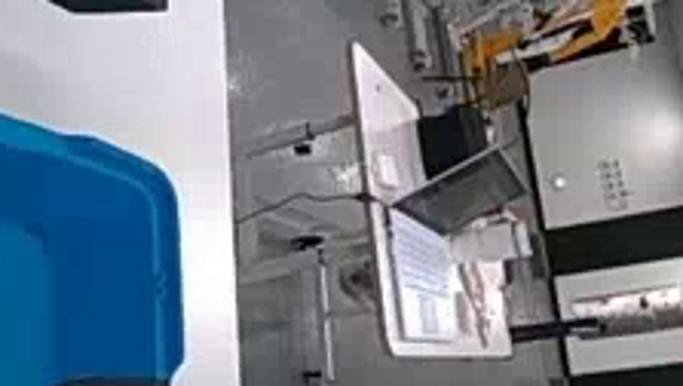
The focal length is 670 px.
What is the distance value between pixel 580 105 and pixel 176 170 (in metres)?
8.63

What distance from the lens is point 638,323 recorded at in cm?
853.3

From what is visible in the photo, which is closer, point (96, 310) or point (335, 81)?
point (96, 310)

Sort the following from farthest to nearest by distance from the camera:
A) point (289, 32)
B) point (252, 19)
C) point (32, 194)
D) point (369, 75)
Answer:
point (289, 32) → point (252, 19) → point (369, 75) → point (32, 194)

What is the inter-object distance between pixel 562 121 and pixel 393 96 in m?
7.66

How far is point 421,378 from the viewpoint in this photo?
12.017 ft

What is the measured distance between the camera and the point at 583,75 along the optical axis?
8437 millimetres

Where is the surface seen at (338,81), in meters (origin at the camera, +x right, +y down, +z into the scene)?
(-0.006, -0.544, 3.252)

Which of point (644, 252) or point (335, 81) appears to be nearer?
point (335, 81)

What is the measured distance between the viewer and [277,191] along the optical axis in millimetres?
2454

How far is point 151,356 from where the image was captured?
39.5 centimetres

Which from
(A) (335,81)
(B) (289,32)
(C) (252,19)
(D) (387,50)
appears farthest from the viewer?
(D) (387,50)

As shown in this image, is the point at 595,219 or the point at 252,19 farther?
the point at 595,219

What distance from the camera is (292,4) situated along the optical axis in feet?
9.52

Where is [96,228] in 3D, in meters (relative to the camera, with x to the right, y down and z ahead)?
(-0.148, 0.022, 0.423)

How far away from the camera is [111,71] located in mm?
512

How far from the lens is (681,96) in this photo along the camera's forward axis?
8.09 metres

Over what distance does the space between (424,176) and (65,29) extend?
112.7 cm

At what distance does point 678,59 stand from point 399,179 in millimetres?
8091

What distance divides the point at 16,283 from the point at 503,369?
602.1cm

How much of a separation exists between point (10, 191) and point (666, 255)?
30.053ft

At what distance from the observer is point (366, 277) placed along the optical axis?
1.61 m

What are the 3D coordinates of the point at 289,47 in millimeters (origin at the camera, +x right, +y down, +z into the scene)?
(-207, -604, 2791)
